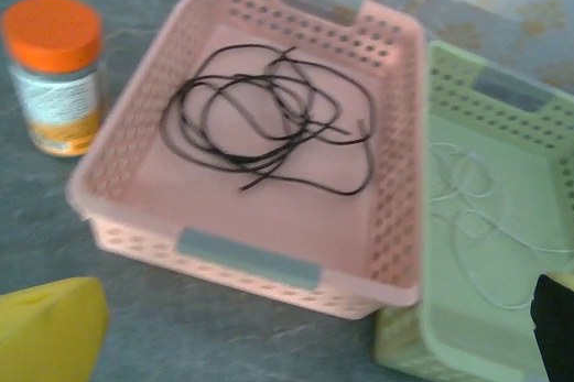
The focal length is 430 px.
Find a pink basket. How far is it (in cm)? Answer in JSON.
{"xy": [309, 247], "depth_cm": 33.6}
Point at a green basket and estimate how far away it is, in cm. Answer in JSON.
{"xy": [565, 192], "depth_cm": 44.9}
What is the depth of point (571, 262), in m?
0.408
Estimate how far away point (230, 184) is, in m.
0.348
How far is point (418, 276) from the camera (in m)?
0.255
